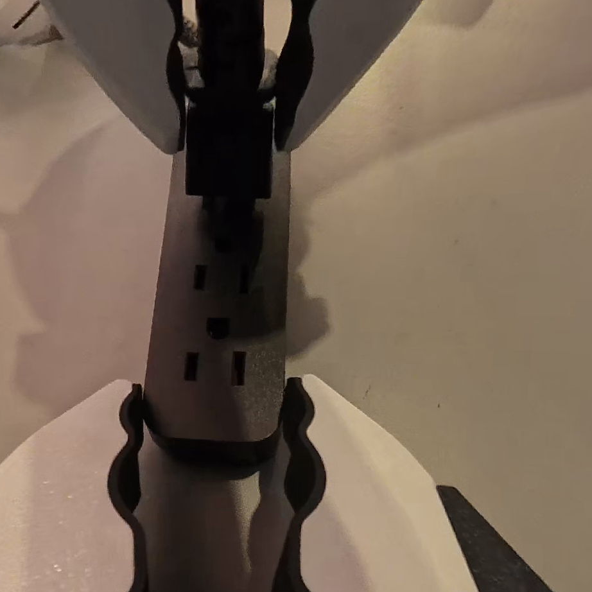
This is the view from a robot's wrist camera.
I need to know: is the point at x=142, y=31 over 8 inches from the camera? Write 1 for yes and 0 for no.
0
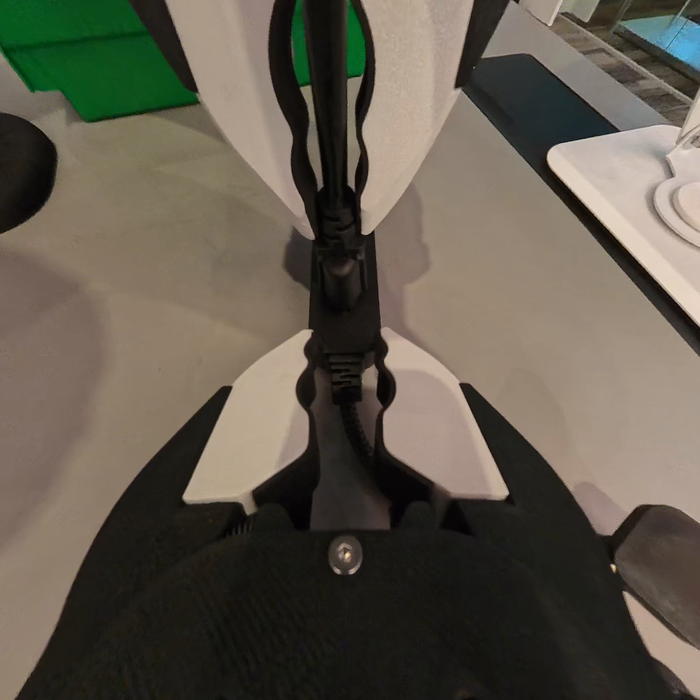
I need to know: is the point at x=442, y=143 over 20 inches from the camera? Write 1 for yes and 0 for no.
0
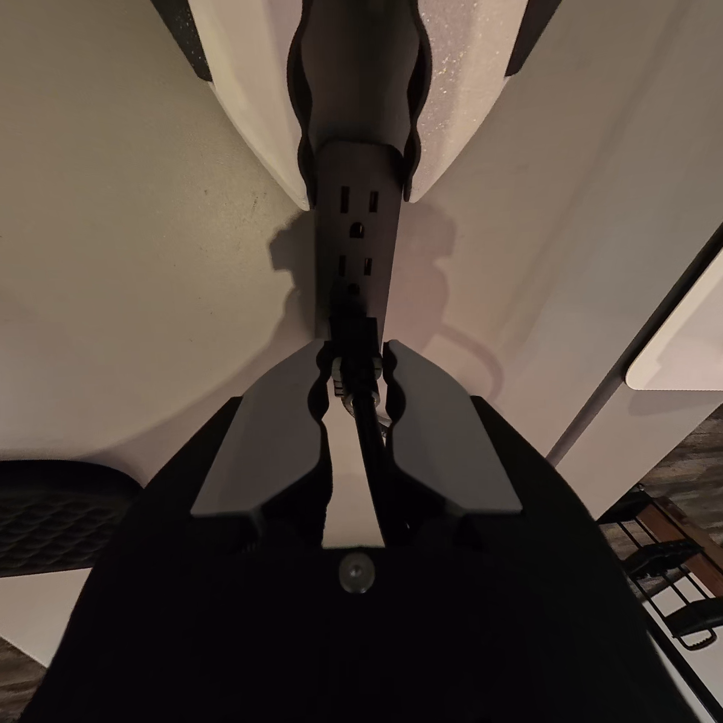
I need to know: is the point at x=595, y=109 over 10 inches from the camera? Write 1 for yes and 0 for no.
0
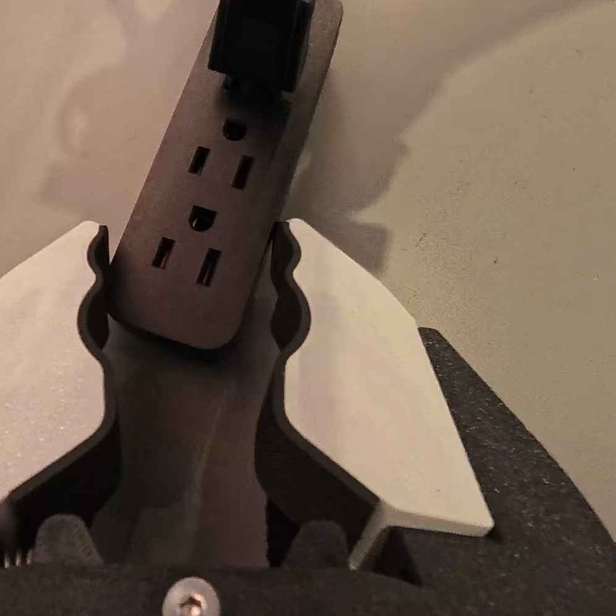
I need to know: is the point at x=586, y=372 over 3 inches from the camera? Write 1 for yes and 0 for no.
1
